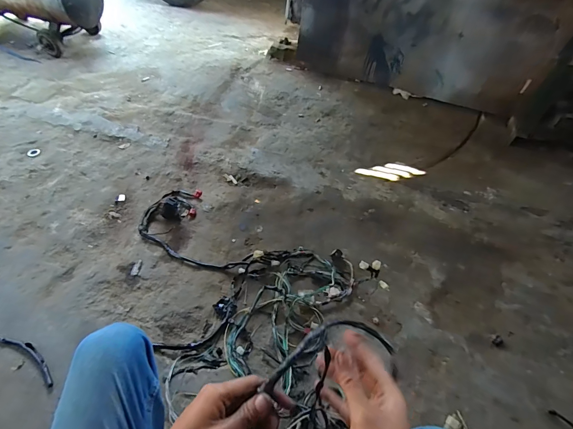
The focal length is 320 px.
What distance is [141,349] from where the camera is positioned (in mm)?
464

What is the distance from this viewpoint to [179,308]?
0.883 metres

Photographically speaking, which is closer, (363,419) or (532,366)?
(363,419)

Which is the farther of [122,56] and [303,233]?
[122,56]

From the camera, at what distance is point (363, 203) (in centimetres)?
120.8

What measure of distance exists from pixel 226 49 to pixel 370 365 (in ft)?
6.705

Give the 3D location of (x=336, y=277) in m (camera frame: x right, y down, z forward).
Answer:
(0.145, 0.185, 0.965)

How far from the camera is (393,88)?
1692 millimetres

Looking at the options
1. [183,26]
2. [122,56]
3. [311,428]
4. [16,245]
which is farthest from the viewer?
[183,26]

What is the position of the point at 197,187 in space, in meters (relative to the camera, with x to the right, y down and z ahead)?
(-0.341, -0.103, 1.207)

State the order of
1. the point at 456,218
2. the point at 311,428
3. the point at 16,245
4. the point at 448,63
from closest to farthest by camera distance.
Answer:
the point at 311,428
the point at 16,245
the point at 456,218
the point at 448,63

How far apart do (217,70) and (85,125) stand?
0.797m

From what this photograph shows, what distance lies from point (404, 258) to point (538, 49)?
43.30 inches

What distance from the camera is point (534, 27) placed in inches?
53.03

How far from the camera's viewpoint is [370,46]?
1608 mm

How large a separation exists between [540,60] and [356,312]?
1.347 meters

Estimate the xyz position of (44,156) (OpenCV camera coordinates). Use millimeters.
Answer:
(-959, -230, 1224)

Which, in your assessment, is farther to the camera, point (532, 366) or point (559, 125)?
point (559, 125)

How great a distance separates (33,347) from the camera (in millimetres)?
745

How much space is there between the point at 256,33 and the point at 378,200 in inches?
64.07

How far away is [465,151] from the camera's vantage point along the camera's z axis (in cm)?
140.4

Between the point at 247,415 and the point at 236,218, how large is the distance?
2.672 feet
